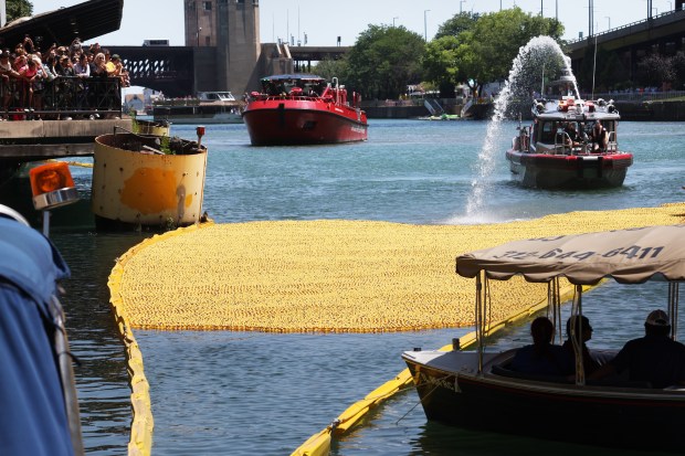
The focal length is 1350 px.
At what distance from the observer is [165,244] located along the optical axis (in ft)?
76.8

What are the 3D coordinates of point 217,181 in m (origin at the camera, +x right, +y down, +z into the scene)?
(-4.86, -1.80, 52.41)

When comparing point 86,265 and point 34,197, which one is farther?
point 86,265

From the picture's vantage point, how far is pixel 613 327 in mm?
16453

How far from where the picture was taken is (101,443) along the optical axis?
1082 centimetres

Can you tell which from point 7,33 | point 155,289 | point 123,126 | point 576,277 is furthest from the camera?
point 7,33

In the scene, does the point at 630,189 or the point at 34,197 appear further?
the point at 630,189

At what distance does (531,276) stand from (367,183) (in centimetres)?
4044

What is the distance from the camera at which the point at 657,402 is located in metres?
10.1

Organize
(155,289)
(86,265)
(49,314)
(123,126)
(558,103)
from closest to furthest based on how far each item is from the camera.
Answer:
1. (49,314)
2. (155,289)
3. (86,265)
4. (123,126)
5. (558,103)

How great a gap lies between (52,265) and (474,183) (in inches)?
1788

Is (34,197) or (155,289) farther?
(155,289)

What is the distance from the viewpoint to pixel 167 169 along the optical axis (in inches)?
1025

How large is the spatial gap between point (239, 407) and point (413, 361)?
1.88 m

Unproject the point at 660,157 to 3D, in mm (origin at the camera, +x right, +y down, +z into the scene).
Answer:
(15810, -3519, 67250)

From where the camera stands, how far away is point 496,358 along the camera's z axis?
11469mm

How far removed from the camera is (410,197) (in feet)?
142

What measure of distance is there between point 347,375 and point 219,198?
30382 millimetres

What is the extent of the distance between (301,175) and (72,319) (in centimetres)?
4039

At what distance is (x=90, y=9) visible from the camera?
35719 millimetres

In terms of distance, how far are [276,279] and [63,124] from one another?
33.2ft

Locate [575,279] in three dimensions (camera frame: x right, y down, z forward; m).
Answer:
(1.72, 0.38, 10.02)

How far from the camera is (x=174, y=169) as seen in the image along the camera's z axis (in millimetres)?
26156
